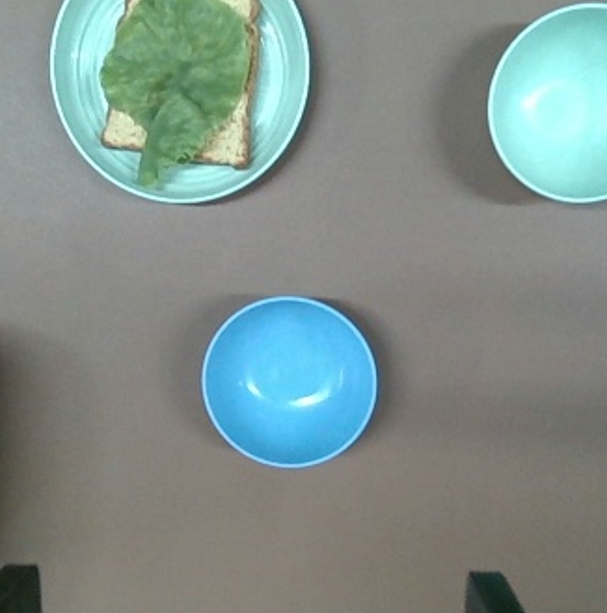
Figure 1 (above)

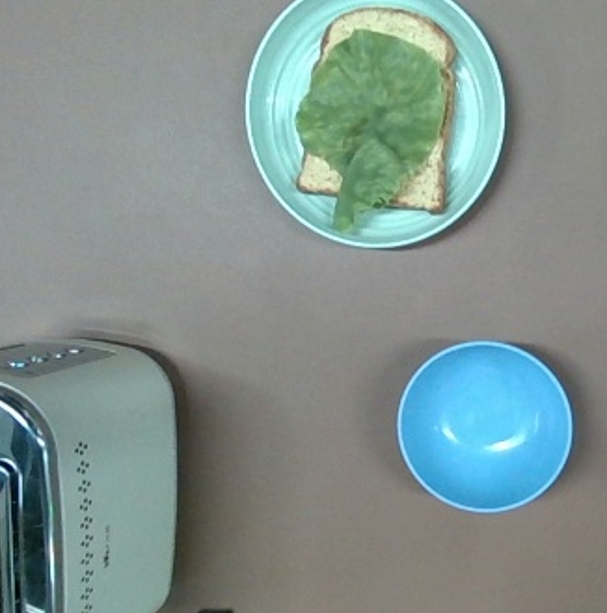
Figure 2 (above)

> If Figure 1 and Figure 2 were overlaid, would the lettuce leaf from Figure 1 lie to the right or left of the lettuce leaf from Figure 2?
left
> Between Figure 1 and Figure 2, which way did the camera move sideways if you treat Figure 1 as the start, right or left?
left
